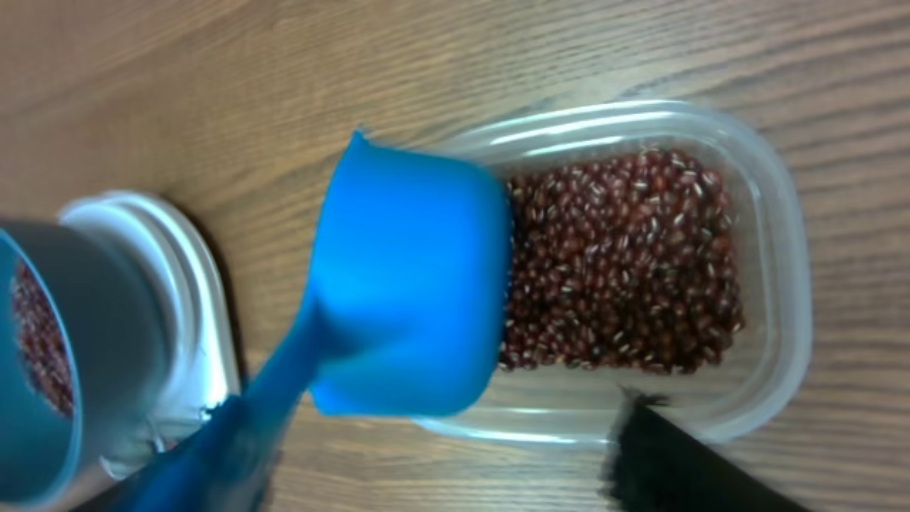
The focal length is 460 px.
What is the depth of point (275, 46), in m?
0.280
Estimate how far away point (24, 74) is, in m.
0.370
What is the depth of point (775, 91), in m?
0.193
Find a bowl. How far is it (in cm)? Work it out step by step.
Pixel: (93, 285)
Endpoints: (83, 235), (83, 468)
Span in the image = 468 - 235 = 233 px
True span: about 12.5 cm
Depth = focal length * true span / span in the image = 460 * 12.5 / 233 = 24.7 cm
